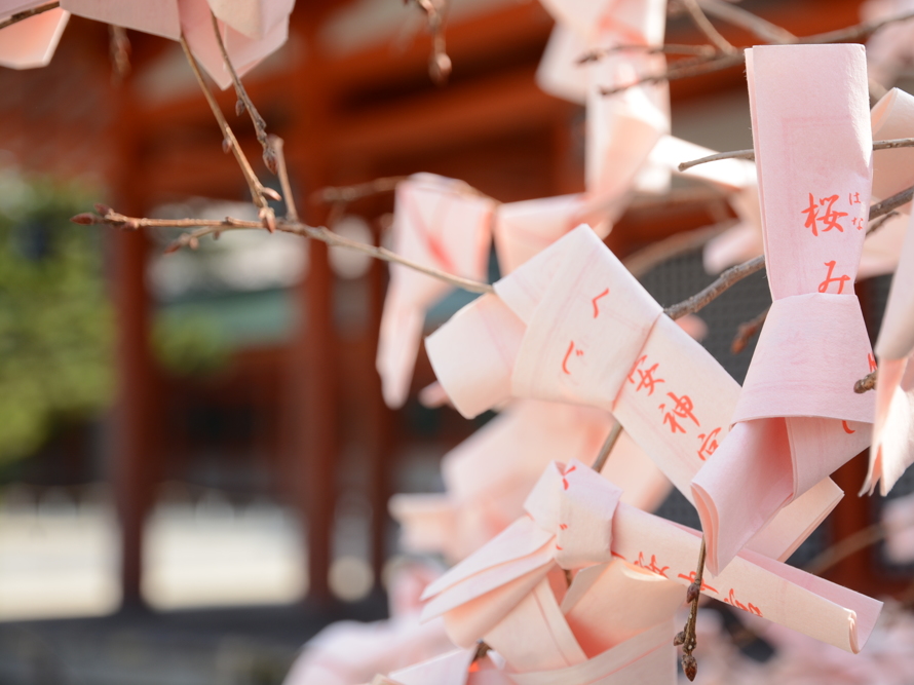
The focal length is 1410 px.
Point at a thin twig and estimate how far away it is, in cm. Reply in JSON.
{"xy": [288, 229], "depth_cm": 28.3}
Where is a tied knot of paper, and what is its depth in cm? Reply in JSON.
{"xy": [804, 293], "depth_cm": 27.0}
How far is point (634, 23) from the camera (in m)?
0.327
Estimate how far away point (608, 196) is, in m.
0.327
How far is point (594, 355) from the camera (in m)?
0.279
